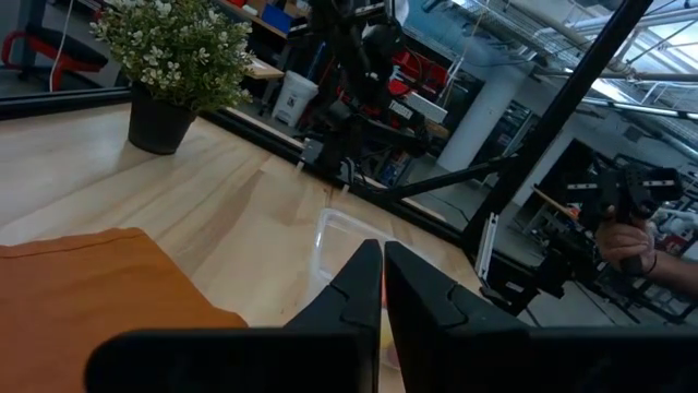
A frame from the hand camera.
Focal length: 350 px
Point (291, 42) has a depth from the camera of 613 mm.
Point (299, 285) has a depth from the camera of 398 mm.
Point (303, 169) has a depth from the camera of 747 mm.
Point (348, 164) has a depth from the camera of 782 mm.
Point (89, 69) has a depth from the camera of 2593 mm.
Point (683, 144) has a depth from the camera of 4438 mm.
